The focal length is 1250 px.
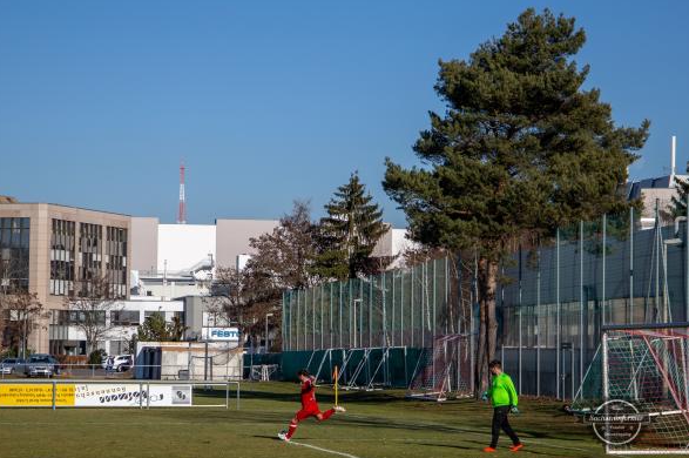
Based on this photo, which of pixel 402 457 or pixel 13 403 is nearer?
pixel 402 457

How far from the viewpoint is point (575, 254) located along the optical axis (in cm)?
4447

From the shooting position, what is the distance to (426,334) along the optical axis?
5909 centimetres

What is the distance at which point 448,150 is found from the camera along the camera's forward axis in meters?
47.4

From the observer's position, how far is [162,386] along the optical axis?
4218cm

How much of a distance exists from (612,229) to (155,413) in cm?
1623

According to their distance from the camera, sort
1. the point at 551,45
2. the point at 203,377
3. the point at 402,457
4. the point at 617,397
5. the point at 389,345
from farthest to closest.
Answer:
the point at 203,377
the point at 389,345
the point at 551,45
the point at 617,397
the point at 402,457

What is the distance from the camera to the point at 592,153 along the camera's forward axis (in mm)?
46102

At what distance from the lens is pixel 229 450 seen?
23.2m

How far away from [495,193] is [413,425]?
15584mm

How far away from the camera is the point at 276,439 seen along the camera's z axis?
86.3 ft

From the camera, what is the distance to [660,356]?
28671mm

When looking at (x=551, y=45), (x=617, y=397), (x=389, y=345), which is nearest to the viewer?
(x=617, y=397)

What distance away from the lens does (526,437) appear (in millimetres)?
28730

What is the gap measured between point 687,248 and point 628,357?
293 inches

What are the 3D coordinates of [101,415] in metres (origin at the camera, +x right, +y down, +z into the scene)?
(-7.28, 5.57, 37.30)

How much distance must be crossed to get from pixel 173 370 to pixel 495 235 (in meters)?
35.6

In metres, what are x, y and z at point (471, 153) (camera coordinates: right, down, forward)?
(4.94, -2.95, 48.60)

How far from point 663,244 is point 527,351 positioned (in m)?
11.2

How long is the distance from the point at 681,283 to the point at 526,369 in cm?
1206

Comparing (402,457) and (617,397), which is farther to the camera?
(617,397)

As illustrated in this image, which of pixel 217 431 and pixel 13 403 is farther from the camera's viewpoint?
pixel 13 403

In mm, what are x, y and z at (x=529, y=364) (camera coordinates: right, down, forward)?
(7168, 5240, 48152)
